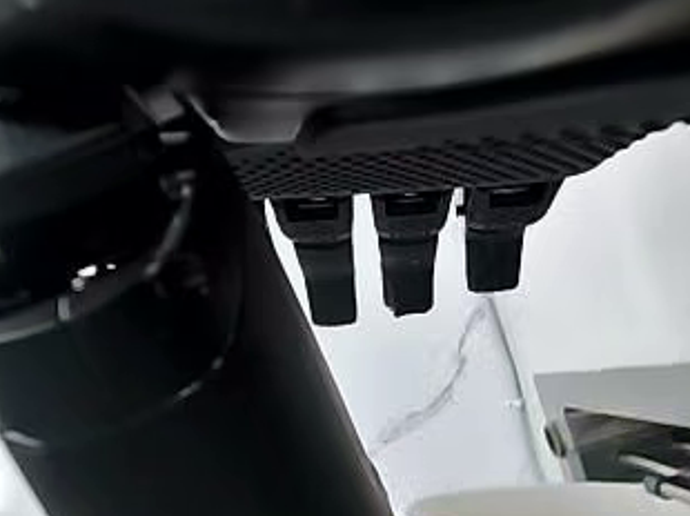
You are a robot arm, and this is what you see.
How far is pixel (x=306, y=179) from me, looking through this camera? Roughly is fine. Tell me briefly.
The camera sees pixel (x=306, y=179) at a depth of 8 cm.
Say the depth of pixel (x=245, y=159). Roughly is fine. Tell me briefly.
The distance between the lens and pixel (x=245, y=159) is 7 cm.
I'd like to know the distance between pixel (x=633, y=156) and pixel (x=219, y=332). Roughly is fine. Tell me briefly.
A string stretched from pixel (x=633, y=156) to pixel (x=219, y=332) would measure 21 cm.
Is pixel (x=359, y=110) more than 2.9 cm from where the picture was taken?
yes
